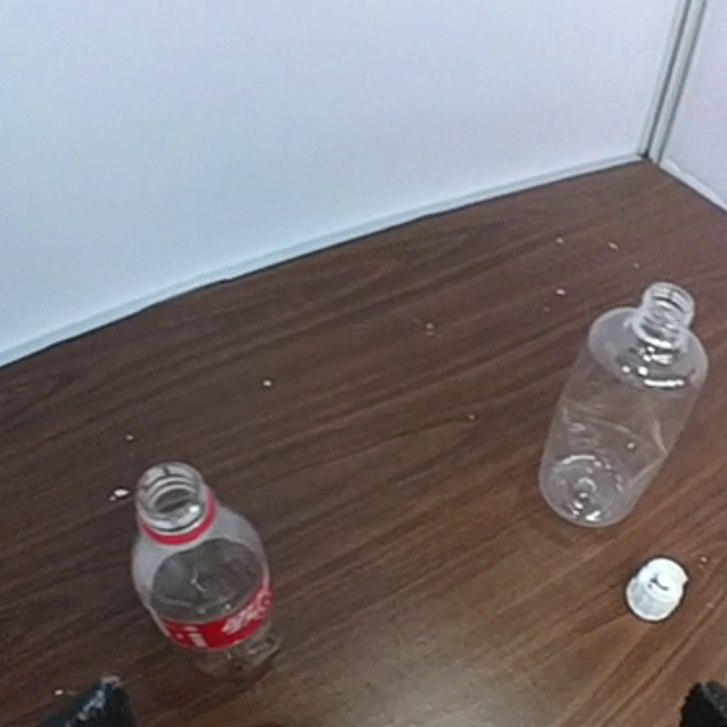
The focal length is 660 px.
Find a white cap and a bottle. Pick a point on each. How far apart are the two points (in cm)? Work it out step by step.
White cap: pixel (653, 593), depth ≈ 36.1 cm
Bottle: pixel (642, 367), depth ≈ 32.4 cm
Offset across the image ≈ 13.7 cm
Depth offset = 36.1 - 32.4 = 3.7 cm
Total distance = √(offset across the image² + depth offset²) = √(13.7² + 3.7²) = 14.2 cm
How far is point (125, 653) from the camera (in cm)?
33.7
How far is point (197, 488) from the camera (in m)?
0.242
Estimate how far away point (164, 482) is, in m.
0.238
